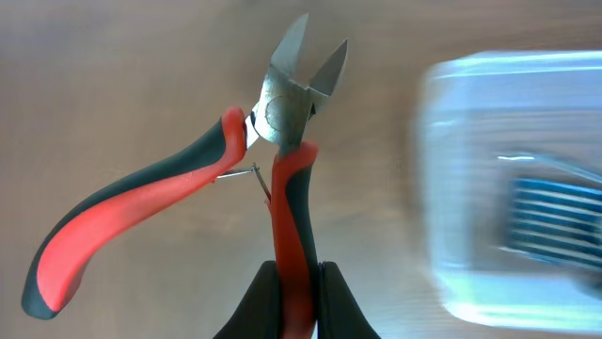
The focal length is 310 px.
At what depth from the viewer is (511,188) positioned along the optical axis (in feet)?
0.99

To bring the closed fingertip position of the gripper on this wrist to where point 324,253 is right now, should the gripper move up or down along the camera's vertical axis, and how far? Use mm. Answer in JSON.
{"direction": "down", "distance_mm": 50}

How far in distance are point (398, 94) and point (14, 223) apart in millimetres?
441

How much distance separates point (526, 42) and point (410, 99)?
13.7 centimetres

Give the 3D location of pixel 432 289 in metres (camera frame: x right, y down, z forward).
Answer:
(0.125, 0.116, 0.294)

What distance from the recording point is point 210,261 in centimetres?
31.3

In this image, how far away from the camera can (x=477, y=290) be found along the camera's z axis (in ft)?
0.95

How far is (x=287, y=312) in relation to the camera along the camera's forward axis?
2.78 inches

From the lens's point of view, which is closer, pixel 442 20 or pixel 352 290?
pixel 352 290

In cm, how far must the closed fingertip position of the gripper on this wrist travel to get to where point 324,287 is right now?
2.1

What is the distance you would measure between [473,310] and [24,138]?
0.51m

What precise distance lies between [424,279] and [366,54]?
239 mm

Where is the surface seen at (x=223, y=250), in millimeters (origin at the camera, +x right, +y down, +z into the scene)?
(-82, 82, 314)

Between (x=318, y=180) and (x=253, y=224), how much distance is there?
8.1 centimetres

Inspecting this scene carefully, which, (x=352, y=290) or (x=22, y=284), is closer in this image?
(x=352, y=290)

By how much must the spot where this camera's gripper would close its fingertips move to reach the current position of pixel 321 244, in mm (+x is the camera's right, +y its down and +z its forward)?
(19, 41, 212)

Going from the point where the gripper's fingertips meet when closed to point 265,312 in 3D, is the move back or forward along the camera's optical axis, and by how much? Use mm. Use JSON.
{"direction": "back", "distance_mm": 31}

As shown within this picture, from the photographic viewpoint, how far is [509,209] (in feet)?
0.98

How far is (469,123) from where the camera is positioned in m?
0.31

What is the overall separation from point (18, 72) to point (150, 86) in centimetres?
16.6

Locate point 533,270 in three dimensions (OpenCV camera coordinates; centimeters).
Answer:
(22.1, 9.6, 28.9)

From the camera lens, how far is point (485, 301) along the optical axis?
28.9 centimetres

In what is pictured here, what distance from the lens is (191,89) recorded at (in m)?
0.34

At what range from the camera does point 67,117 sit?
0.35 metres
